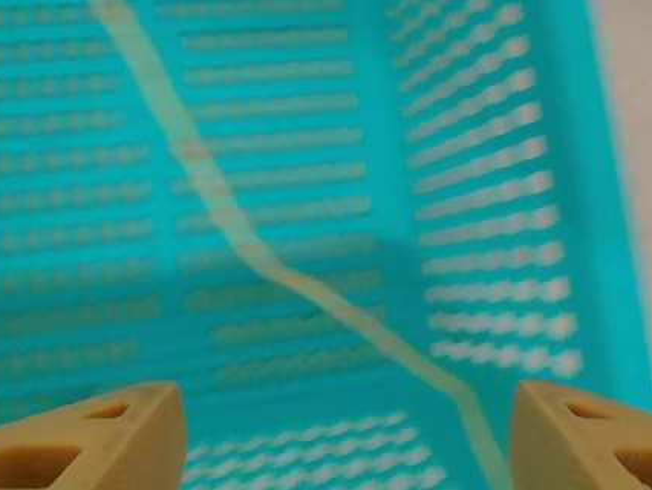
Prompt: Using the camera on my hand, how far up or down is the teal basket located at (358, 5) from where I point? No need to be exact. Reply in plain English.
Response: The teal basket located at (358, 5) is 3 centimetres up.

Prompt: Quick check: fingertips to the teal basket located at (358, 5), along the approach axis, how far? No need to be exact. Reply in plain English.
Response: Approx. 21 centimetres.

